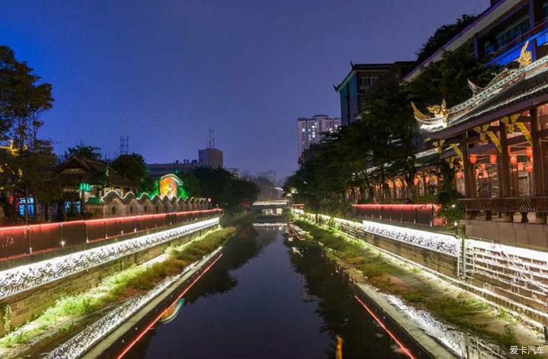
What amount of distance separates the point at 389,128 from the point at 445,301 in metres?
16.6

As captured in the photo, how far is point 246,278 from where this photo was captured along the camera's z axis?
83.5 feet

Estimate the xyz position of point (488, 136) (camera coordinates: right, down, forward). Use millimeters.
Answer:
(7843, -1566, 15797)

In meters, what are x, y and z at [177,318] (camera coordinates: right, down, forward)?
(-3.55, 5.12, 15.90)

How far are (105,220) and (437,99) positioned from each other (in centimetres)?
1917

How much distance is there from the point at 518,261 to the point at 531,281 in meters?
0.79

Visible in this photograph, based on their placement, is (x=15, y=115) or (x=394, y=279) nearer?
(x=394, y=279)

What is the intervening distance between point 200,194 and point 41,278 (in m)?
62.3

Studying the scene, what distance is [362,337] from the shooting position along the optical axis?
42.1 feet

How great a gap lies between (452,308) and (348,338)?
3.42m

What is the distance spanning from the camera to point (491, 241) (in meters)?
13.4

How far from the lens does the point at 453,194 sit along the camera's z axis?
17.0 m

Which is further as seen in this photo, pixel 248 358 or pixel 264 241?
pixel 264 241

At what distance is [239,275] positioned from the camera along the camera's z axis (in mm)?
26703

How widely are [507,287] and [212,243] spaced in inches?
1231

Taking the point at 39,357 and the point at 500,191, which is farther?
the point at 500,191

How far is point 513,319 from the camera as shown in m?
11.4

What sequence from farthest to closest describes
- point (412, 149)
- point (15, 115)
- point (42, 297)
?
1. point (412, 149)
2. point (15, 115)
3. point (42, 297)

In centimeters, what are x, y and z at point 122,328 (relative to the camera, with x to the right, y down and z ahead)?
(-481, 473, 1370)

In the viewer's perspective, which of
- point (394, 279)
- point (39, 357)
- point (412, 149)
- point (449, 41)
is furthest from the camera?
point (449, 41)

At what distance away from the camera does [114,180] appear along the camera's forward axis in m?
45.7

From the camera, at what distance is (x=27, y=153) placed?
24.1 meters

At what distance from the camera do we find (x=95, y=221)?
1842cm
